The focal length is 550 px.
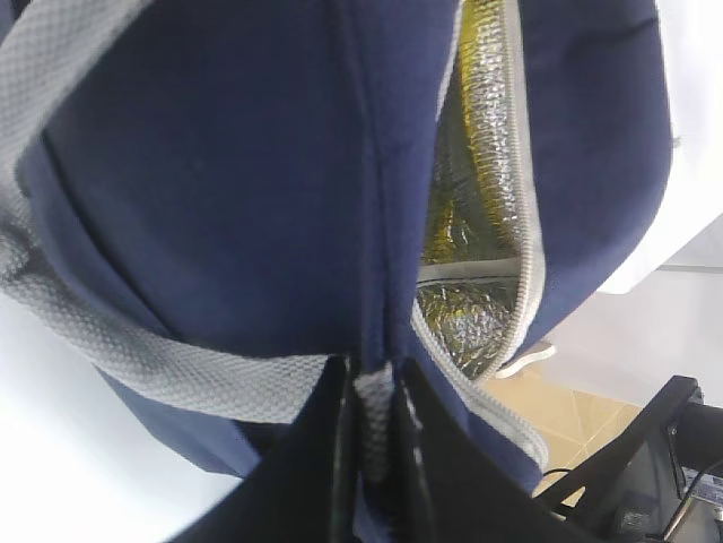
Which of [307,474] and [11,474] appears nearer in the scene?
[307,474]

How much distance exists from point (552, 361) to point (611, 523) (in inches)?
36.84

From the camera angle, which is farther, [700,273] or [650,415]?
[700,273]

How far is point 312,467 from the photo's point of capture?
0.077 m

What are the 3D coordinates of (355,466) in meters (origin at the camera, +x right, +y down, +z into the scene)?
(-0.001, 0.039, 0.101)

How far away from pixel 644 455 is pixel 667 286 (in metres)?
0.707

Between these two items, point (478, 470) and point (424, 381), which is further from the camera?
point (424, 381)

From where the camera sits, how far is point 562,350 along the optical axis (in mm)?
1413

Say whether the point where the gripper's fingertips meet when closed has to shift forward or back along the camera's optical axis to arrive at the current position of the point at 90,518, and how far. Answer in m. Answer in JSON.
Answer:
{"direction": "forward", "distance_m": 0.153}

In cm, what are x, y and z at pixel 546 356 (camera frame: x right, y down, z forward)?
(47.2, 26.7, 142.9)

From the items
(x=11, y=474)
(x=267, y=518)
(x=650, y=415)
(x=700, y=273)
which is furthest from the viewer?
(x=700, y=273)

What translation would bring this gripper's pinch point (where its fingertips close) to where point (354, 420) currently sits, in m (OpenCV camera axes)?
(-0.004, -0.006, -0.021)

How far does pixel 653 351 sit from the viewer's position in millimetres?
1240

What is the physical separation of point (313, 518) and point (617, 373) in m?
1.442

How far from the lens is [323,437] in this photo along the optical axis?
0.085m

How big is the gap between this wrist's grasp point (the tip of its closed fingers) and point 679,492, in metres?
0.600

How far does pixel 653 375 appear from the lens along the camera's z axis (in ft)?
4.166

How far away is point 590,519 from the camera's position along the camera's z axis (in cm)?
55.6

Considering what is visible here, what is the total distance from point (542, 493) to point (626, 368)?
2.712 ft

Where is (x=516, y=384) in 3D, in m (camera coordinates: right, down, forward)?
(0.408, 0.345, 1.466)

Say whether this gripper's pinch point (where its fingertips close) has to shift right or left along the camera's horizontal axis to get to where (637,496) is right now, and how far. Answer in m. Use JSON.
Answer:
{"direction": "right", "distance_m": 0.273}

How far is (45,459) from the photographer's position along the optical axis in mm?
261

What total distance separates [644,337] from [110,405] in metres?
1.226

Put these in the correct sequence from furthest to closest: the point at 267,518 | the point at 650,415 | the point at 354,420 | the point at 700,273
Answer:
the point at 700,273
the point at 650,415
the point at 354,420
the point at 267,518

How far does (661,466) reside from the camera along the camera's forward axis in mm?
563

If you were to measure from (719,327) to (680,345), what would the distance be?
98 millimetres

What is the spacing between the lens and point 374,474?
104 millimetres
